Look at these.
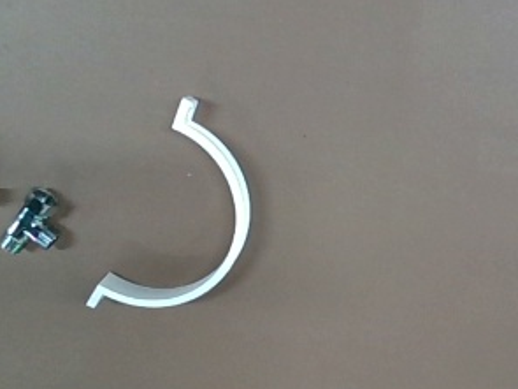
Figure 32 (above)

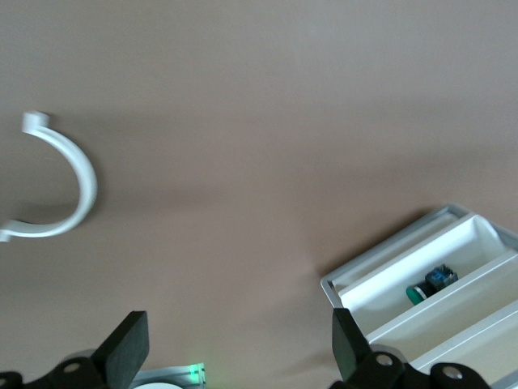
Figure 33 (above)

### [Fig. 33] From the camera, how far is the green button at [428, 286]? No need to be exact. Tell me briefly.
Somewhere near 50 cm.

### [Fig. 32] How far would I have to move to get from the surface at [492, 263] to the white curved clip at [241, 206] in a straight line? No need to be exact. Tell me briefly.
About 21 cm.

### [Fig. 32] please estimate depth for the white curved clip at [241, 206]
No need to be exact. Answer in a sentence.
The depth is 55 cm.

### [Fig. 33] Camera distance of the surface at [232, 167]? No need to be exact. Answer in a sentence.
It's 48 cm away.

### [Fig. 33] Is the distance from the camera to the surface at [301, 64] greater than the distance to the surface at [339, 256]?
No.

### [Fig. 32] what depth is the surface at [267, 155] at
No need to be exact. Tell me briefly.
Looks like 55 cm.

